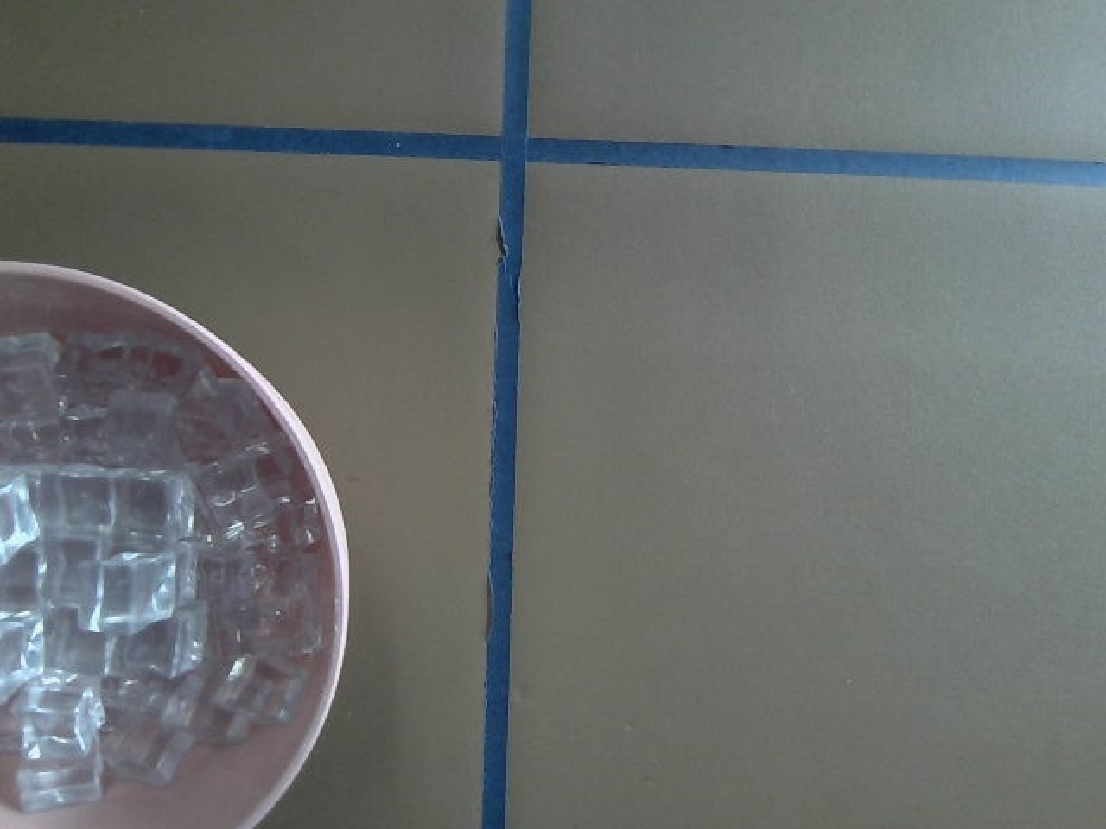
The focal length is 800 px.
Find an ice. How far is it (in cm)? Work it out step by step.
Pixel: (18, 517)
Endpoints: (19, 475), (19, 548)
Size in the image = 548 - 475 = 73 px
Physical size: about 2.6 cm
Distance from the camera = focal length * physical size / size in the image = 800 * 2.6 / 73 = 28.5 cm
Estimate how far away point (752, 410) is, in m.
0.336
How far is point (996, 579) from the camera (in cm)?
34.3
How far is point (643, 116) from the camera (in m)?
0.328
